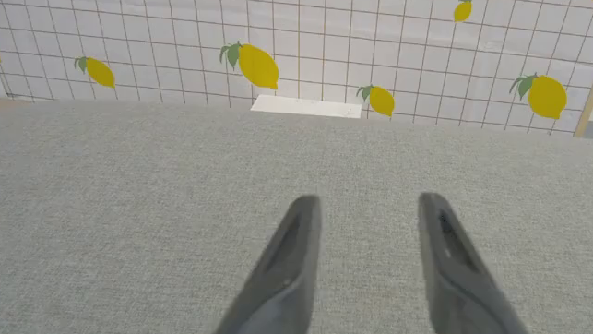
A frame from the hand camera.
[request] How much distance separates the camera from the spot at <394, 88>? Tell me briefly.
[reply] Looks like 89.3cm.
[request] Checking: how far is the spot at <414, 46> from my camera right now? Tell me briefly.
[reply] About 84.0cm.
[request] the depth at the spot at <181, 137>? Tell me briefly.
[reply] Around 38.2cm.
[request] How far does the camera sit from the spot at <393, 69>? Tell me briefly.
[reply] It's about 87.4cm away.
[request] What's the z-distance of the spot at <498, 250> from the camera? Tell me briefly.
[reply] I'd say 25.8cm.
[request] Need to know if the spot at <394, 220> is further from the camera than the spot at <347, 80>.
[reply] No.
